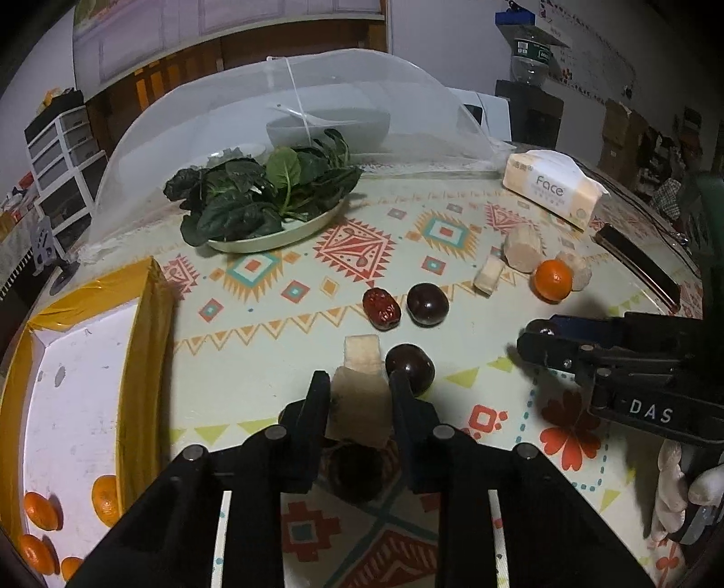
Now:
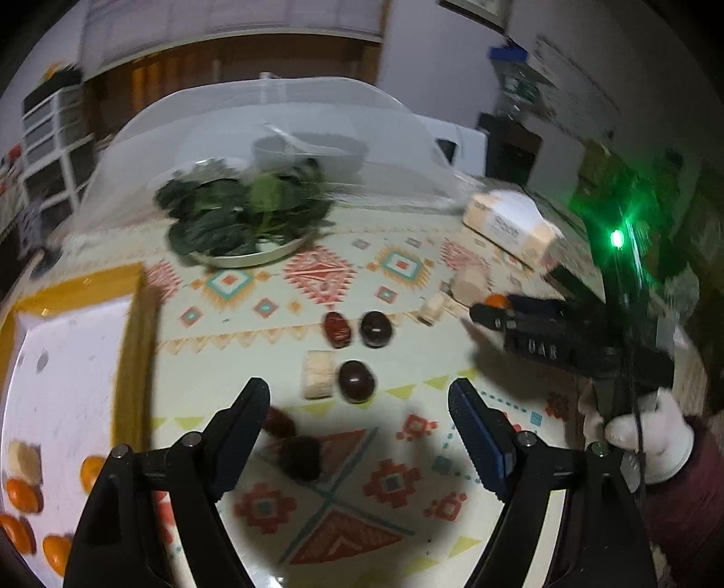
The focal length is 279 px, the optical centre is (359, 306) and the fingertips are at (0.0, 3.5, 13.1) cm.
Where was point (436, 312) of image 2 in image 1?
[494, 281]
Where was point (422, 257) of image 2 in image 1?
[467, 222]
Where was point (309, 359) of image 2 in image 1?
[350, 346]
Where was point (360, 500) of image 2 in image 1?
[419, 517]
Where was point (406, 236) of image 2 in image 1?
[445, 202]
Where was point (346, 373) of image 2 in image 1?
[397, 360]
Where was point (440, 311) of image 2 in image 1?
[497, 279]
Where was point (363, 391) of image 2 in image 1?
[419, 380]
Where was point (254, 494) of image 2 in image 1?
[289, 515]
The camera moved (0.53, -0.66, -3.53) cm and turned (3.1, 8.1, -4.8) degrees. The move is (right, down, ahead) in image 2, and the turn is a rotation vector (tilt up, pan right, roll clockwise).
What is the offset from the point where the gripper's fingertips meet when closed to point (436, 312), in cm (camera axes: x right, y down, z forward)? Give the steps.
In image 1: (494, 281)
Lens distortion: too large to triangulate
Depth by eye: about 23.8 cm
Right of the camera = (x - centre x) * depth / focal length = (436 - 359) * 23.8 / 279 = 6.6 cm
Down from the camera = (y - centre y) * depth / focal length = (312 - 306) * 23.8 / 279 = 0.5 cm
From the fingertips = (right, down, depth) - fingertips = (6.6, 0.5, 23.8) - (0.0, 3.5, 13.1) = (6.6, -3.0, 10.7) cm
Between the fingers? no
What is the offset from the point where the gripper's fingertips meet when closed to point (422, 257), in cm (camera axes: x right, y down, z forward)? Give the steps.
In image 1: (467, 222)
Lens distortion: small
With the camera's turn undone = (467, 222) rotated by (-3.1, -8.1, 4.8) degrees = (428, 249)
Parallax in y = 249 - 257 = -8 px, too small to triangulate
Depth by eye: about 32.6 cm
Right of the camera: about 7.6 cm
Down from the camera: about -6.0 cm
From the fingertips = (right, down, depth) - fingertips = (7.6, -6.0, 32.6) - (0.0, 3.5, 13.1) = (7.6, -9.5, 19.5) cm
Between the fingers? no
